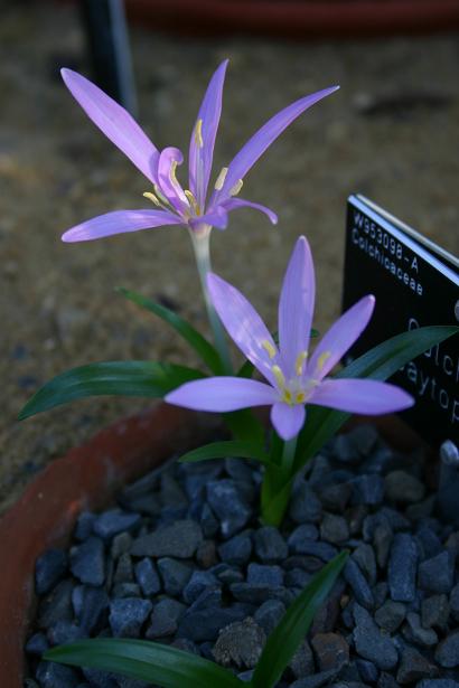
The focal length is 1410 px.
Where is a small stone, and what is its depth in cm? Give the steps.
Position in the image: (209, 621)
Opposite edges: (177, 632), (252, 608)
Size in the image = √((252 - 177)² + (632 - 608)²) = 79 px
True size ≈ 1.6 cm
Depth = focal length · true size / size in the image = 1410 · 1.6 / 79 = 28.6 cm
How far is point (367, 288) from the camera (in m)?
0.316
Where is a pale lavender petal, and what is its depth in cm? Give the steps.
Position in the image: (206, 135)
Opposite edges: (200, 207), (225, 59)
Size in the image = √((225 - 200)² + (207 - 59)²) = 150 px
True size ≈ 3.1 cm
Depth = focal length · true size / size in the image = 1410 · 3.1 / 150 = 29.1 cm
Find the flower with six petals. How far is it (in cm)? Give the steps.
Position in the image: (289, 357)
Opposite edges: (170, 393), (410, 395)
Size in the image = √((410 - 170)² + (395 - 393)²) = 240 px
True size ≈ 4.5 cm
Depth = focal length · true size / size in the image = 1410 · 4.5 / 240 = 26.4 cm
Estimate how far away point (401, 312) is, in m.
0.308
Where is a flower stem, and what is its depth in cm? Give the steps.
Position in the image: (204, 271)
Opposite edges: (197, 229), (226, 373)
Size in the image = √((226 - 197)² + (373 - 229)²) = 147 px
True size ≈ 3.0 cm
Depth = focal length · true size / size in the image = 1410 · 3.0 / 147 = 28.8 cm
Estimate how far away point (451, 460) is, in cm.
30.2
